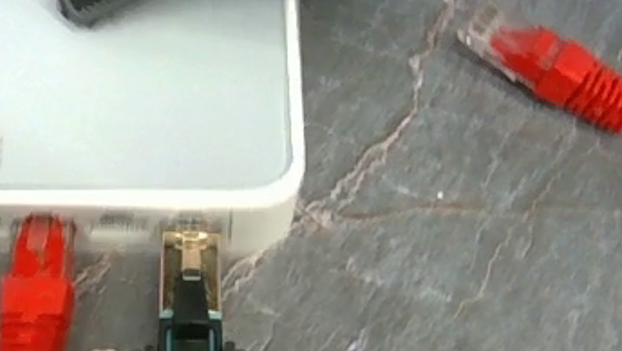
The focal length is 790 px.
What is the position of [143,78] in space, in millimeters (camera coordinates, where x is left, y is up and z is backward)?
(34, 19, -158)

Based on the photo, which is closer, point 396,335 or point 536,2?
point 396,335

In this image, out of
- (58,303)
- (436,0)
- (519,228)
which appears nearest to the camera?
(58,303)

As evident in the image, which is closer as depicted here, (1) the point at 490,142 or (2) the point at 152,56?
(2) the point at 152,56

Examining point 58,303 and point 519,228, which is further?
point 519,228

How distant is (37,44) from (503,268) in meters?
0.109

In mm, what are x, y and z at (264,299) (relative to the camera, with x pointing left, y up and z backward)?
(10, -26, -162)

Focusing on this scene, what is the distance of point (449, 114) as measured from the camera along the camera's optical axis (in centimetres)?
19.2

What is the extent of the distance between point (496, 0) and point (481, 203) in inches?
2.40

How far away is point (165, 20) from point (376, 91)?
5.5cm

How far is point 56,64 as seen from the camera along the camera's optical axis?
15.8 centimetres

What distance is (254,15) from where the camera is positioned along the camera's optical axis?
0.169 m

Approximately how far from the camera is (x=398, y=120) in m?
0.190

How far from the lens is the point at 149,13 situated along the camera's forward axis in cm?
16.6

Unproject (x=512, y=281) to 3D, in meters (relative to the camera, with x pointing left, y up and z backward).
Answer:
(-0.042, -0.023, -0.171)

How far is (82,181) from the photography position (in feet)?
0.476

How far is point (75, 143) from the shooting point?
14.9 centimetres

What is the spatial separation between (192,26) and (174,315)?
0.062 meters

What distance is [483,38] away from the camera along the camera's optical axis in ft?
0.673

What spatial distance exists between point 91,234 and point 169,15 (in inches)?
1.92

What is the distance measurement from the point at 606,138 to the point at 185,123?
0.101 meters

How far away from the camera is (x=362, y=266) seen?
0.552 feet

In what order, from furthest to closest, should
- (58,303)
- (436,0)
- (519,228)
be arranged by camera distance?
(436,0) > (519,228) > (58,303)
